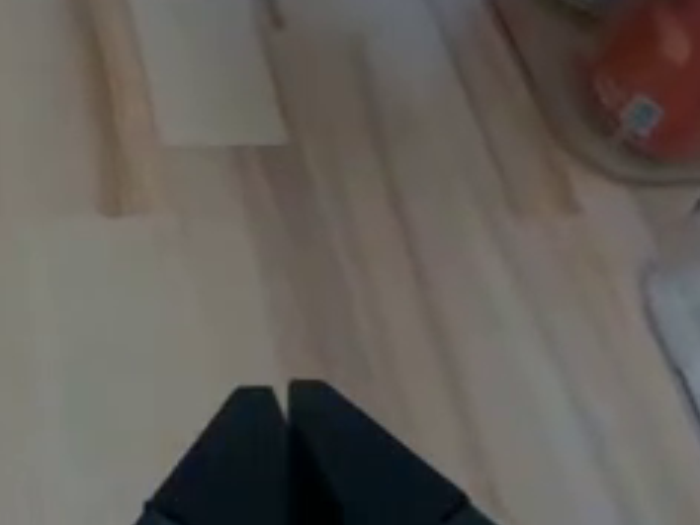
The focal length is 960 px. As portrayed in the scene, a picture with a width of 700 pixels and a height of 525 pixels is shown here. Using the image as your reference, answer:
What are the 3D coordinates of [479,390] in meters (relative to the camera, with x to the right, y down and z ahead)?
(0.035, 0.036, 0.284)

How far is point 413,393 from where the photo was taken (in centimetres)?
27.5

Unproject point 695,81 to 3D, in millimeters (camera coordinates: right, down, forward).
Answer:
(108, -58, 335)

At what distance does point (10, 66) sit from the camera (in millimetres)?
290

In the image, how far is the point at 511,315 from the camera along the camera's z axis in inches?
11.90

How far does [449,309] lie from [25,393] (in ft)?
0.417

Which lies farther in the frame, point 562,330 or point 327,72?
point 327,72

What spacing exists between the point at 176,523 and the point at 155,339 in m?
0.190

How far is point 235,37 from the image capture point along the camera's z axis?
1.084 ft

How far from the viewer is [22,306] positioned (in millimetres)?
247

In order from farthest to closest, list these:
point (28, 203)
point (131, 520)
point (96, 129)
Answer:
point (96, 129), point (28, 203), point (131, 520)

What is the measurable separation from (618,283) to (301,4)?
144 millimetres

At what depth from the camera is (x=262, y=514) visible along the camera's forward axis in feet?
0.238

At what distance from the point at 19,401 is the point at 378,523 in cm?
18.2

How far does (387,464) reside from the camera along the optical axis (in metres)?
0.084

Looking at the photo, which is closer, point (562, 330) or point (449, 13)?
point (562, 330)

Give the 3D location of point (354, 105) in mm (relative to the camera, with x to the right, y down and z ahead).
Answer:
(0, -53, 331)

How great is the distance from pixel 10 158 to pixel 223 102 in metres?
0.074

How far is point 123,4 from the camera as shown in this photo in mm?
321

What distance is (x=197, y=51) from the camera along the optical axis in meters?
0.320

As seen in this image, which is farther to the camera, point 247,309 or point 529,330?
point 529,330

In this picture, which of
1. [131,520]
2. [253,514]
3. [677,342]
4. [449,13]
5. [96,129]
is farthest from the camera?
[449,13]

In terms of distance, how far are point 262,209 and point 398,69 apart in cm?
8.6
